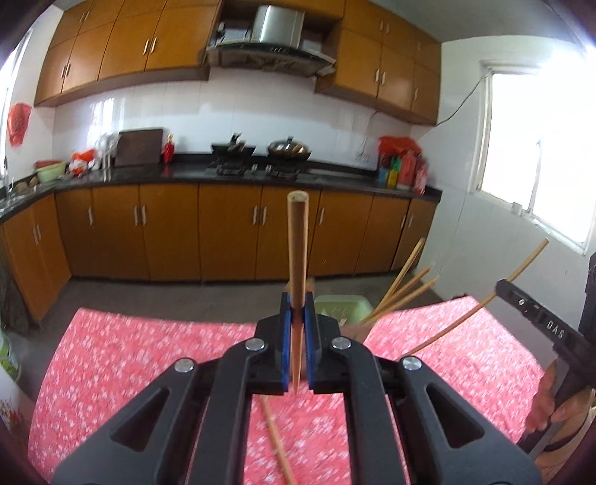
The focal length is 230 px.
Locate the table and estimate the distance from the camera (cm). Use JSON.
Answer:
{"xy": [112, 343], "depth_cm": 31.0}

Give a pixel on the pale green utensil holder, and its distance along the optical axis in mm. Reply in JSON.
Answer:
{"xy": [341, 304], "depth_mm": 354}

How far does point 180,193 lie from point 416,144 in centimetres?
209.7

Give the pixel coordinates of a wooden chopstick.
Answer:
(297,246)

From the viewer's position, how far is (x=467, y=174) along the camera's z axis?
1.446m

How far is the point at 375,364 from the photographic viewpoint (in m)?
0.066

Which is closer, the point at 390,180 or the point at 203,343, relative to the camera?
the point at 203,343

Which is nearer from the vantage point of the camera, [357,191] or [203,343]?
[203,343]

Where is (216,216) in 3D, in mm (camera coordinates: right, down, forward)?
(-485, -163, 1319)

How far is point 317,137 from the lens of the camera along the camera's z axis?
182.4cm

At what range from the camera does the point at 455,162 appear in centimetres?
155.1

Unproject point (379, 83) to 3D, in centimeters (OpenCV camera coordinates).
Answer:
(64.2, -125.3, 138.2)

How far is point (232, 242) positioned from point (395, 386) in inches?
56.40

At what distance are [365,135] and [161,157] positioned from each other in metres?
1.803

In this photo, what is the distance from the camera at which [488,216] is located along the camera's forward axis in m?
1.294

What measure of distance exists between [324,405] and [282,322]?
324 millimetres

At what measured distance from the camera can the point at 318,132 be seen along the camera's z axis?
1808 millimetres

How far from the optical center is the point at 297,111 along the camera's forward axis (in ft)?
5.524

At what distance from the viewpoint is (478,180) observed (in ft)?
4.657

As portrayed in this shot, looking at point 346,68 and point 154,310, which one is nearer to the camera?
point 154,310
